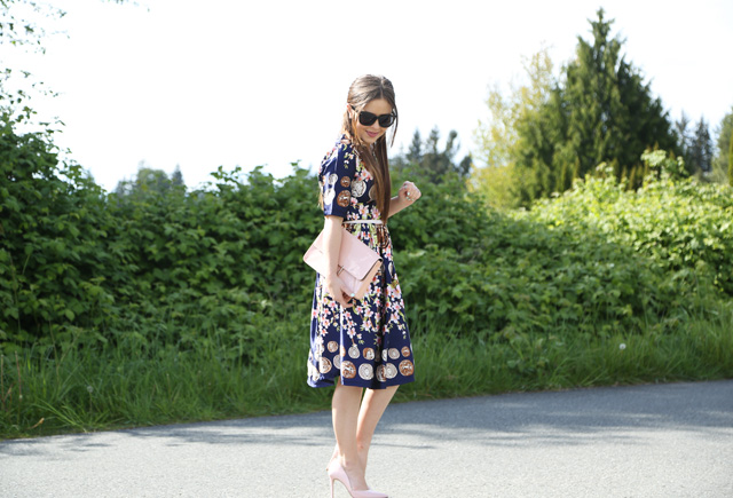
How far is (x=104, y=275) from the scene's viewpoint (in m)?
6.75

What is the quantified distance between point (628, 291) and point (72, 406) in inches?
214

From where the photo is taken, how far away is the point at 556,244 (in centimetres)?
889

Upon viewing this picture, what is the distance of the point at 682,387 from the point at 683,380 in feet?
1.21

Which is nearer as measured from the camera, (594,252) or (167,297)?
(167,297)

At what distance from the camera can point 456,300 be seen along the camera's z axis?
22.9 ft

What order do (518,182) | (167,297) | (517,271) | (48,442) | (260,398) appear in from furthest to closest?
(518,182), (517,271), (167,297), (260,398), (48,442)

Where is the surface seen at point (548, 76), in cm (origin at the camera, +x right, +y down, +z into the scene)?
(774, -737, 2973)

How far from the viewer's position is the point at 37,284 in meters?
5.97

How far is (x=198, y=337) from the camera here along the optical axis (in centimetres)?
604

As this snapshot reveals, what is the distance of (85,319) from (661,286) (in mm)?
5913

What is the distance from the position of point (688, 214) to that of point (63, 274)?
7.66m

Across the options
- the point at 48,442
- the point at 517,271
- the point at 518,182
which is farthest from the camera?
the point at 518,182

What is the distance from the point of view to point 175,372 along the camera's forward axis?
5.01m

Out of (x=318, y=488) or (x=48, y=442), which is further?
(x=48, y=442)

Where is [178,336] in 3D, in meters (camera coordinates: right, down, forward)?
(-1.69, 0.78, 6.25)

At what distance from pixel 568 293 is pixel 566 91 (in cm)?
2224

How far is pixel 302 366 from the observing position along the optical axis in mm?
5238

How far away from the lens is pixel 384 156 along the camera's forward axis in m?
2.97

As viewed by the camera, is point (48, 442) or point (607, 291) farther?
point (607, 291)

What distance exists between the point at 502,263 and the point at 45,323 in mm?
4957

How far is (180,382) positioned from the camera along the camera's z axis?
487 cm

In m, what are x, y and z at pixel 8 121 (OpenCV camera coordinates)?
(-3.36, -1.19, 6.55)
